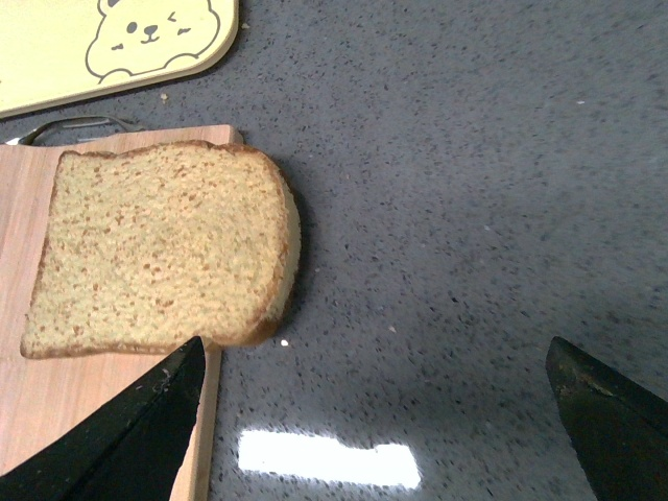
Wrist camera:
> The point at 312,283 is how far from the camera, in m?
The distance from the camera to the point at 312,283 is 0.213 m.
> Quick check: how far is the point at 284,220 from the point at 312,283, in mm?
A string stretched from the point at 284,220 to the point at 312,283 would measure 39 mm.
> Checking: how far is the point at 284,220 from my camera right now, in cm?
The point at 284,220 is at a depth of 19.2 cm.
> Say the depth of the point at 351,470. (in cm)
The camera sees the point at 351,470 at a depth of 18.4 cm.
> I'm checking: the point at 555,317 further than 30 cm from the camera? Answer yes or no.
no
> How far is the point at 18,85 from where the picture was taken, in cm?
The z-distance from the camera to the point at 18,85 is 30.5 cm.
